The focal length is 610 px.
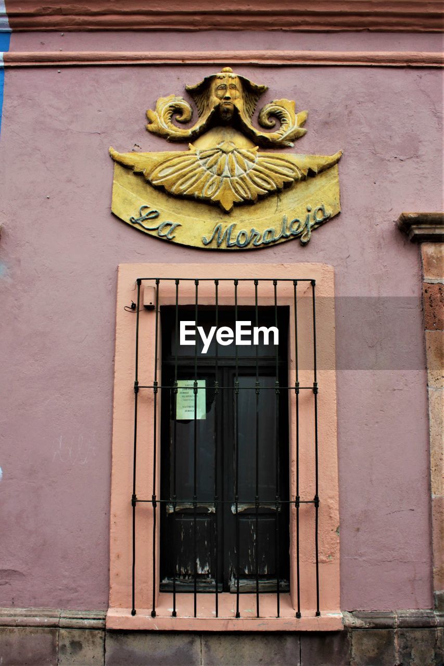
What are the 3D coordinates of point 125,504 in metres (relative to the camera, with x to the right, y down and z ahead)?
(-0.61, 1.08, 3.85)

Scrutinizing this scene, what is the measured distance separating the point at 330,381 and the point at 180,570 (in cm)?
160

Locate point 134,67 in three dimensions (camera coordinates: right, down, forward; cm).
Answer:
(-61, -185, 427)

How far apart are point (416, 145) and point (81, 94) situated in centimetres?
233

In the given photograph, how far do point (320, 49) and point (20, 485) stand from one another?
11.8ft

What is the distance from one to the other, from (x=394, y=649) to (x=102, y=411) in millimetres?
2324

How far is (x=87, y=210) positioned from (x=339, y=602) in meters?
3.00

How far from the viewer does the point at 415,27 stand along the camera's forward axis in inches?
169

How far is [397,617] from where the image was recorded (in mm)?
3773

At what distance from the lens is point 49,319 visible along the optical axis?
4043 mm

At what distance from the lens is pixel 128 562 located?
3812 millimetres

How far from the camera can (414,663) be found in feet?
12.3

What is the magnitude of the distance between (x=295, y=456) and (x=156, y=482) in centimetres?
91

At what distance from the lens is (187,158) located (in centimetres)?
413

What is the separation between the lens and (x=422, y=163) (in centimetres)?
418

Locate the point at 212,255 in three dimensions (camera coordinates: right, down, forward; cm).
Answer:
(-6, -51, 408)

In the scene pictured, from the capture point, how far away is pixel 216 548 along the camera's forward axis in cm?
391

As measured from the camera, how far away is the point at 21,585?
12.7ft
